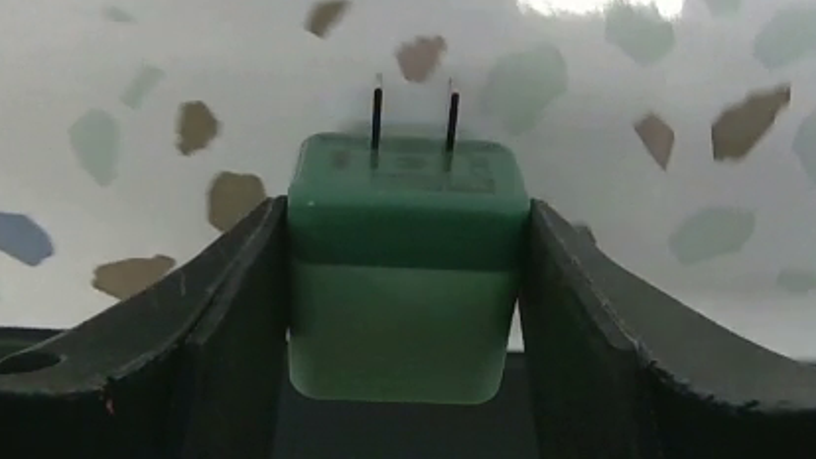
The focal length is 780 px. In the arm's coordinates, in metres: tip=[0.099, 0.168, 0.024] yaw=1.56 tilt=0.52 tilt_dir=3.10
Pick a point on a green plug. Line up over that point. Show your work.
Green plug: pixel (405, 223)
Where the gripper would land: (406, 221)
Gap right in the picture: about 0.000 m
Gap up in the picture: about 0.010 m
Picture right, in the arm's axes = (cos(yaw), sin(yaw)) = (cos(1.56), sin(1.56)) = (0.011, 1.000)
Picture up, in the arm's axes = (-sin(yaw), cos(yaw)) = (-1.000, 0.011)
Move = gap right * picture right + gap up * picture up = 0.000 * (0.011, 1.000) + 0.010 * (-1.000, 0.011) = (-0.010, 0.000) m
Goal = tip + move = (0.099, 0.168) + (-0.010, 0.000) = (0.089, 0.168) m
Distance to move = sqrt((-0.010)^2 + 0.000^2) = 0.010 m
Already lined up (within 0.02 m)? 0.010 < 0.02, so yes
